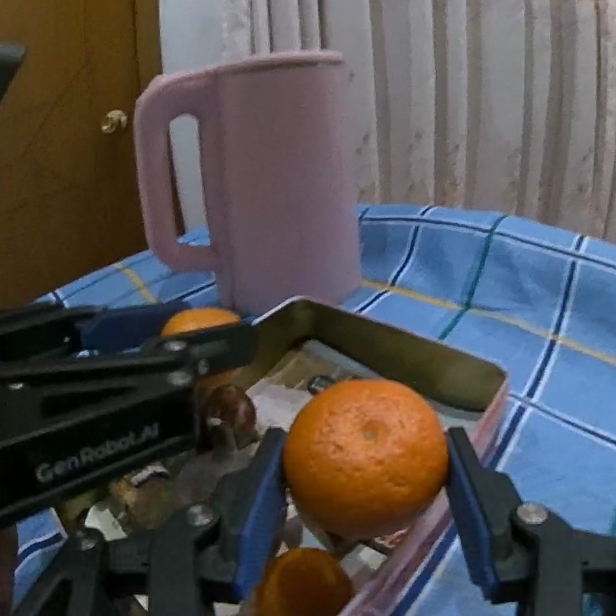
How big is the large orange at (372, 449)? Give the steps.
True size ≈ 4.5 cm
Endpoints: (309, 517), (421, 397)
Size in the image = √((421 - 309)² + (517 - 397)²) = 164 px
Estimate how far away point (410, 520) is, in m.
0.10
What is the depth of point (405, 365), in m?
0.24
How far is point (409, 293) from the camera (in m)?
0.35
